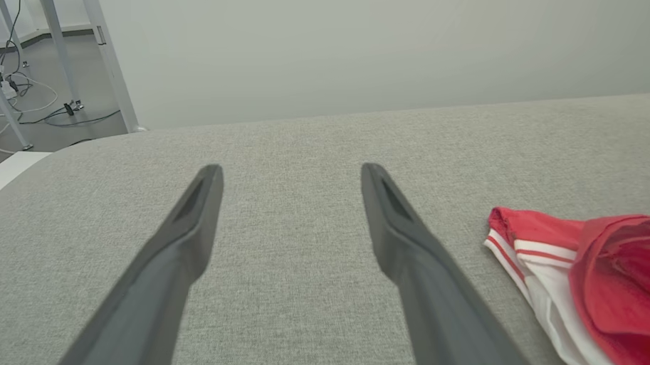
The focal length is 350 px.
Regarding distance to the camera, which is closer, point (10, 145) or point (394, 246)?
point (394, 246)

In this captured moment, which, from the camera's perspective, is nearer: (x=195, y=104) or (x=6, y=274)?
(x=6, y=274)

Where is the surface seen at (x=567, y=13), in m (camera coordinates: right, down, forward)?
(0.428, -0.299, 0.633)

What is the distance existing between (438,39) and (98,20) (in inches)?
24.57

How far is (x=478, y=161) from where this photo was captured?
35.6 centimetres

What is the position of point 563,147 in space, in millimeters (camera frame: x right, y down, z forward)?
(239, -36, 375)

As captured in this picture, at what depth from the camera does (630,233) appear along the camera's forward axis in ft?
0.692

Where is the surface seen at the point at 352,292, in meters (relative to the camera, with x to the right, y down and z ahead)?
(0.017, 0.072, 0.240)

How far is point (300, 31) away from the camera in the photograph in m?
0.607

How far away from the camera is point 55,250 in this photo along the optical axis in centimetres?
26.7

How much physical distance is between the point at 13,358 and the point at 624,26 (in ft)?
3.146

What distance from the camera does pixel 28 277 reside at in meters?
0.245

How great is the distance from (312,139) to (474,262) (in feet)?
0.696

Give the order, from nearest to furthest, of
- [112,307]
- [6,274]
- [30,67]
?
[112,307], [6,274], [30,67]

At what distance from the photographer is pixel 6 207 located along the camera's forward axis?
12.74 inches

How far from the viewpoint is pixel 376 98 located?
706mm

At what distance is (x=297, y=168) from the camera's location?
13.72 inches

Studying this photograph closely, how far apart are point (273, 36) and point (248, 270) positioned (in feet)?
1.597

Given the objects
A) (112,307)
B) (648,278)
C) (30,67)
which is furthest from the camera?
(30,67)

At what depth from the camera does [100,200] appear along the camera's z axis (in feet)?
1.043

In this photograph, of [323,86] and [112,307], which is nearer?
[112,307]

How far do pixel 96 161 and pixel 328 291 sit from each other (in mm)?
324

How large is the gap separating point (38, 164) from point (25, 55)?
2638 millimetres
